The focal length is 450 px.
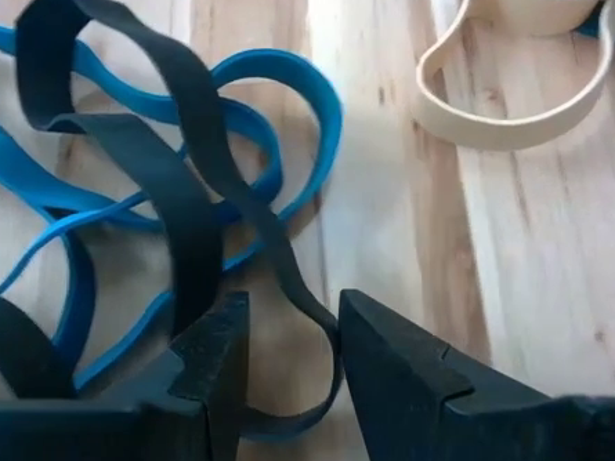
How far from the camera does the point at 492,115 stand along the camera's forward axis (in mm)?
153

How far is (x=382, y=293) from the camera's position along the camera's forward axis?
0.133m

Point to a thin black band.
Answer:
(187,189)

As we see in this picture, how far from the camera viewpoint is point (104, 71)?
0.463ft

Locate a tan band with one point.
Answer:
(512, 77)

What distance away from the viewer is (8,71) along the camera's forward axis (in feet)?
0.494

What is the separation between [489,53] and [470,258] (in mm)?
74

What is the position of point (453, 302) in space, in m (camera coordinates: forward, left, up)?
(0.133, -0.041, -0.021)

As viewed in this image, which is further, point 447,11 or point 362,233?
point 447,11

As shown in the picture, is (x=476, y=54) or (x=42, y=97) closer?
(x=42, y=97)

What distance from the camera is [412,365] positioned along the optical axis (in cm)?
7.0

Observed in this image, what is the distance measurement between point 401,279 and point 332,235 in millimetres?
24

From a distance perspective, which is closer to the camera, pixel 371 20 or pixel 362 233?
pixel 362 233

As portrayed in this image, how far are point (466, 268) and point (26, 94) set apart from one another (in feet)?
0.475

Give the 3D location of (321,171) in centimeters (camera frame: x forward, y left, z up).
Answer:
(13.4, -0.4, 1.7)

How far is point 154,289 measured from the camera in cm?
12.7

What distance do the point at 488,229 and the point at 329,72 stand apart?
73 mm

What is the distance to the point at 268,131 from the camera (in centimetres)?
13.7

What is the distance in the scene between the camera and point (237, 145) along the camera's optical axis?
144mm
